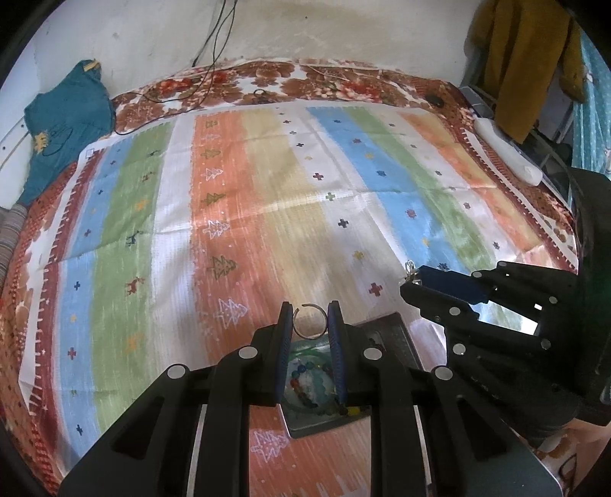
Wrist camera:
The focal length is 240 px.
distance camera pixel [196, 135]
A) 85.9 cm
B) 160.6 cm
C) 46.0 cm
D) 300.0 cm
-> C
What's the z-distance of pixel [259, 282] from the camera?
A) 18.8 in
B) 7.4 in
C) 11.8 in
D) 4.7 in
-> C
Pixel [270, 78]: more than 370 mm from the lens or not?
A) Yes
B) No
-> A
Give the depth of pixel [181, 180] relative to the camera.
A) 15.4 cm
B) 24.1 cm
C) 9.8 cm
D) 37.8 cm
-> D
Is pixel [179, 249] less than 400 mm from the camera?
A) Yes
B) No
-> A
